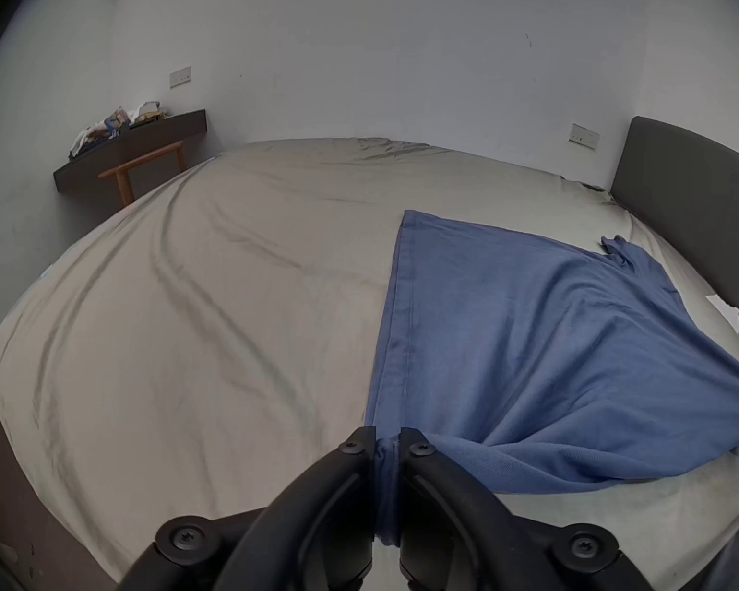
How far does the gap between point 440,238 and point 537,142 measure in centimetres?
116.1

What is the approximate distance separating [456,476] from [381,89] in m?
1.40

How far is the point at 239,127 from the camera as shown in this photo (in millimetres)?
1214

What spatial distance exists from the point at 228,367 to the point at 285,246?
0.21 metres

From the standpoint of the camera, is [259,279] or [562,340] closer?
[562,340]

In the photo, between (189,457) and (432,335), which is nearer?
(189,457)

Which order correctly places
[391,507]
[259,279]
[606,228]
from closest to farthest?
[391,507]
[259,279]
[606,228]

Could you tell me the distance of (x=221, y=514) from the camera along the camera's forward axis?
13.1cm

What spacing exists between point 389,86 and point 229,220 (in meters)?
1.05

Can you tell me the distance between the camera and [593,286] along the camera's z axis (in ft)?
1.01

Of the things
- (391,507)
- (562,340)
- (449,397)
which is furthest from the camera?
(562,340)

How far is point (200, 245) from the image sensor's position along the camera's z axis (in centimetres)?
39.5

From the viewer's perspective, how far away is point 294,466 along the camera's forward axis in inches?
6.48

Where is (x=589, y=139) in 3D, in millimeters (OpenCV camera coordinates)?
(1088, -824, 934)

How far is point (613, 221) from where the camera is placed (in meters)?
0.66

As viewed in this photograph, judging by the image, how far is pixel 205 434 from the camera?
0.577ft

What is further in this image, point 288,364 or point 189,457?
point 288,364

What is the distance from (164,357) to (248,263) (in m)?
0.17

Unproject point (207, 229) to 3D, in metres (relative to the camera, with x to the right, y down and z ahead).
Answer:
(-0.298, -0.123, 0.440)

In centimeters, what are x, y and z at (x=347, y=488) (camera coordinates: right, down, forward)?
(-0.8, 5.6, 6.7)

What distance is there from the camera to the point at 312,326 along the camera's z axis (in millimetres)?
268

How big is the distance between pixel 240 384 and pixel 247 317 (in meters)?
0.08

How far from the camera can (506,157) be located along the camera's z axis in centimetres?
112.4
